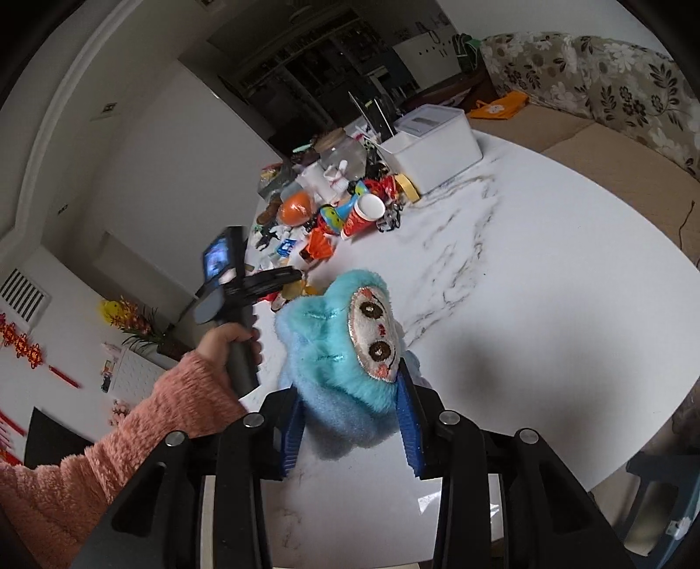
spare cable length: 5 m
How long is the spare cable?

The spare cable is 5 m long.

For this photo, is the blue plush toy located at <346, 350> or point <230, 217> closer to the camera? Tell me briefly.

It looks like the blue plush toy located at <346, 350> is nearer.

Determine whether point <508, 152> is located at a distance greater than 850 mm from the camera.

no

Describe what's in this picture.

A black gripper holds a fluffy blue plush toy over a white marbled table, with a pile of assorted items and a white box at the back and a person's arm in a pink fuzzy sleeve holding a second handheld device on the left.

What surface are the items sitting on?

They're on a white table with grey marble-style veining.

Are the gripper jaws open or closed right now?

The jaws are partly open, closed around a plush toy held between them.

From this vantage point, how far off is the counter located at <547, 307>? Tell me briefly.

Estimated at 233 mm.

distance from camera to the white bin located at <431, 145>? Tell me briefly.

Roughly 395 mm.

